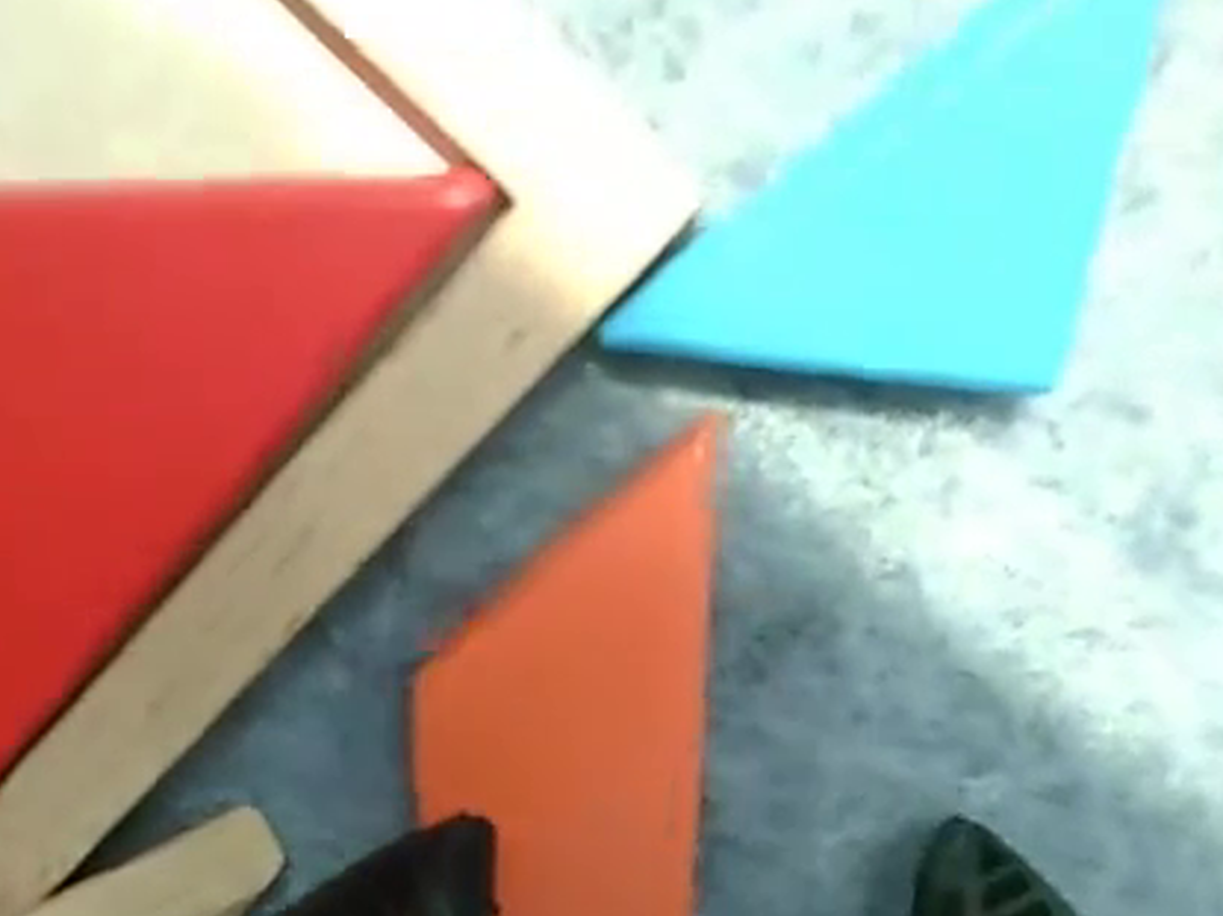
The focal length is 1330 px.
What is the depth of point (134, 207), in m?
0.10
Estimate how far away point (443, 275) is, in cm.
9.9
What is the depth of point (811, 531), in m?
0.11
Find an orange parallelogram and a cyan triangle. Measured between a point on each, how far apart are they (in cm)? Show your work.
Orange parallelogram: pixel (576, 740), depth ≈ 11.8 cm
Cyan triangle: pixel (947, 189), depth ≈ 9.4 cm
Offset in the image plane ≈ 4.9 cm
Depth offset = 11.8 - 9.4 = 2.4 cm
Total distance = sqrt(offset in the image plane^2 + depth offset^2) = sqrt(4.9^2 + 2.4^2) = 5.5 cm
